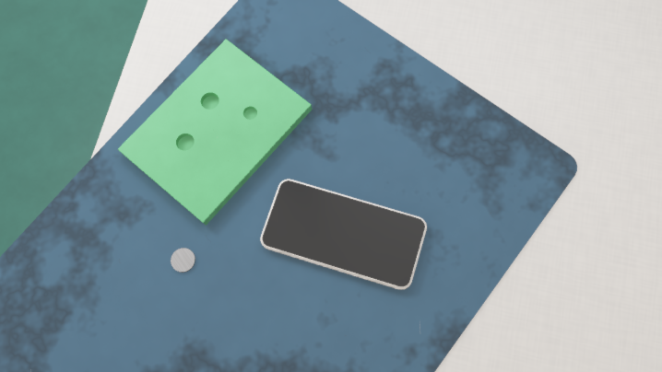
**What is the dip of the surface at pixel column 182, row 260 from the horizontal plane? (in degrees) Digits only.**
0

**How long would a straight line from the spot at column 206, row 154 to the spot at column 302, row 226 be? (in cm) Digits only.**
12

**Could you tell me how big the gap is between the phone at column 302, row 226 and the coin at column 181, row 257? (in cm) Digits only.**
6

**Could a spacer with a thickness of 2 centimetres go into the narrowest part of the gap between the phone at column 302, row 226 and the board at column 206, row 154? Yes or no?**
yes

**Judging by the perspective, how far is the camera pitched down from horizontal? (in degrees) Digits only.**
72

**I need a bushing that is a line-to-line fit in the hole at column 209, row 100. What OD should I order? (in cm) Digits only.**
2

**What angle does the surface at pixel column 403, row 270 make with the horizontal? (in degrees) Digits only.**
0

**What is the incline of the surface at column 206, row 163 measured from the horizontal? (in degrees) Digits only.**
0

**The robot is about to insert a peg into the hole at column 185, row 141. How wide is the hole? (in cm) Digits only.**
2

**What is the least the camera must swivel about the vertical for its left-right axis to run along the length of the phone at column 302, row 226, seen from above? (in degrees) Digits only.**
18

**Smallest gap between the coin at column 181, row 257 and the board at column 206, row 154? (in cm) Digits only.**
3

